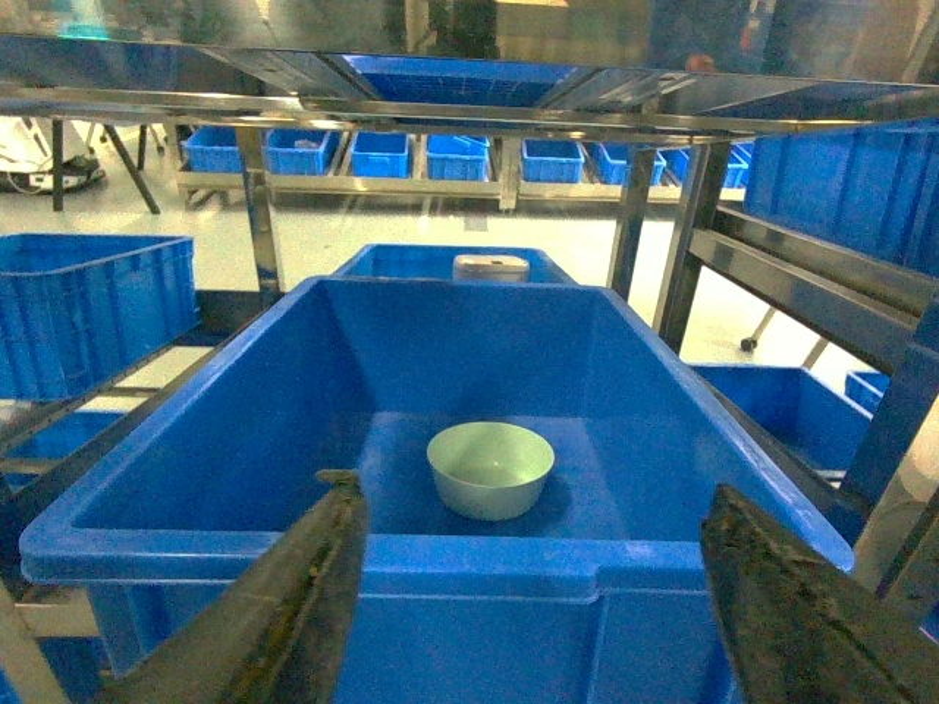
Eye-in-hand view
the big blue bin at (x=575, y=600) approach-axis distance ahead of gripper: 80 mm.
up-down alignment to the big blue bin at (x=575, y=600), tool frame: 129 mm down.
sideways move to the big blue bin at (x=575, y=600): 27 mm to the right.
